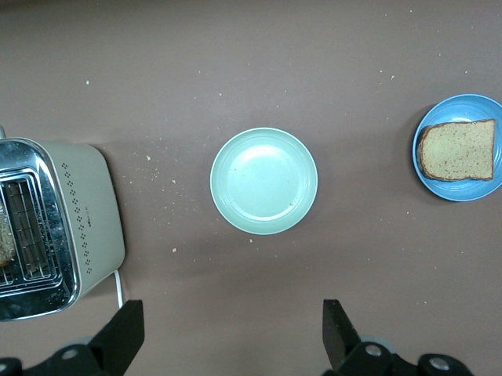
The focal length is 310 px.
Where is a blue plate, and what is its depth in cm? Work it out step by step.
Pixel: (464, 107)
Endpoints: (457, 95), (457, 200)
Size in the image = 200 - 95 = 105 px
Physical size ≈ 19.6 cm
Depth = focal length · physical size / size in the image = 310 · 19.6 / 105 = 57.9 cm
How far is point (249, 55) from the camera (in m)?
0.562
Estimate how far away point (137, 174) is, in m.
0.581
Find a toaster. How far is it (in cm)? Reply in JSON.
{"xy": [61, 238], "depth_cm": 40.8}
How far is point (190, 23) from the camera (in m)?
0.554
